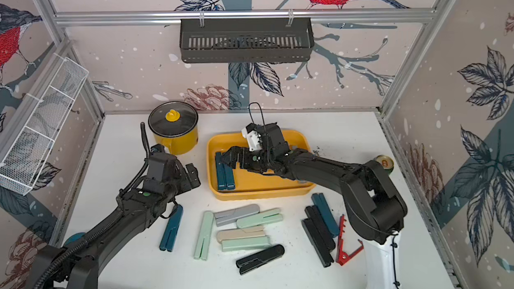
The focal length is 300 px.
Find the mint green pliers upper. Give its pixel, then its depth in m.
(275, 214), 0.923 m
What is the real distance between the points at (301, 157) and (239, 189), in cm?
33.2
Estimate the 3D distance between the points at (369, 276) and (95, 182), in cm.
87.0
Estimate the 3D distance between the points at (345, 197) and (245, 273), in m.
0.406
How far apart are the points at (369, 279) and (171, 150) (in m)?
0.651
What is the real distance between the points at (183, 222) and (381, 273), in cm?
55.4
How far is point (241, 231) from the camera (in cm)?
88.7
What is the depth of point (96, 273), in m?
0.437
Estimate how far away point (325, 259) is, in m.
0.822
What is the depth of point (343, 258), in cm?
83.3
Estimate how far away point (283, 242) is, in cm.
88.8
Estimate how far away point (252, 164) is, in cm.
87.0
